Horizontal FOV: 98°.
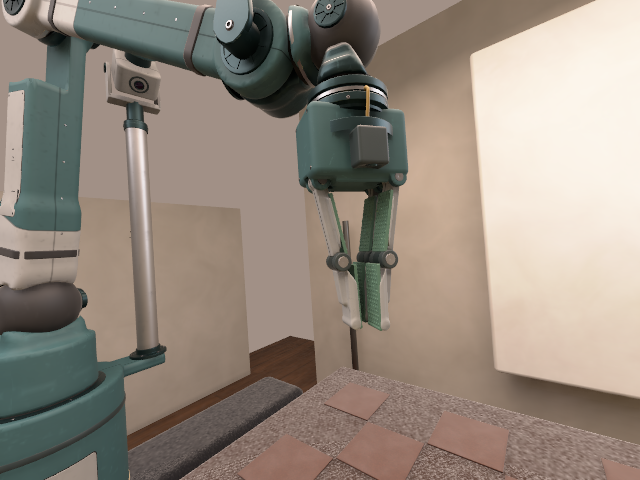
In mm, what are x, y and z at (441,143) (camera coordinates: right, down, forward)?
(715, -568, 1623)

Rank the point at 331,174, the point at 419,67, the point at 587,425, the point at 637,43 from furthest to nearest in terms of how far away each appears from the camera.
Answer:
the point at 419,67 → the point at 587,425 → the point at 637,43 → the point at 331,174

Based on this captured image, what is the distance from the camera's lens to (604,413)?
123.1cm

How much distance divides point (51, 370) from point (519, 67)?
71.28 inches

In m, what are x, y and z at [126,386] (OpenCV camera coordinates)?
(-1.314, 0.995, 1.871)

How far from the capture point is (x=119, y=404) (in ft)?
2.043

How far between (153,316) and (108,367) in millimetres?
147

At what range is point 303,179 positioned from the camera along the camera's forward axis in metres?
0.299

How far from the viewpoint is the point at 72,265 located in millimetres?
579

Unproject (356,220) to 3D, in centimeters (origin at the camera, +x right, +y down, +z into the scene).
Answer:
(26.4, -14.1, 199.4)

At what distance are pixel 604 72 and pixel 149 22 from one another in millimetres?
1486

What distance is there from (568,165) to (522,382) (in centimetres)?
107.6

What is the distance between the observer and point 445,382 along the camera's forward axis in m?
1.646

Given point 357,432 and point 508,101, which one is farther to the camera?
point 508,101

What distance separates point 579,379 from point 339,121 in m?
1.470

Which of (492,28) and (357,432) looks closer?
(357,432)

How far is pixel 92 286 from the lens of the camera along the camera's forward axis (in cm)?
176.4

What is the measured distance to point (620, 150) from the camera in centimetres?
100.9

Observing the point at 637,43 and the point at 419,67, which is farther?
the point at 419,67

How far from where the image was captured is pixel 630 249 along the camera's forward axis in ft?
3.282

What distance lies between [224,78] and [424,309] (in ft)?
5.574

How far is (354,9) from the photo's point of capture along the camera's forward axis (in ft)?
0.886

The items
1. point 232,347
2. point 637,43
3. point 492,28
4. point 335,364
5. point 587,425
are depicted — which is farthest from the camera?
point 232,347
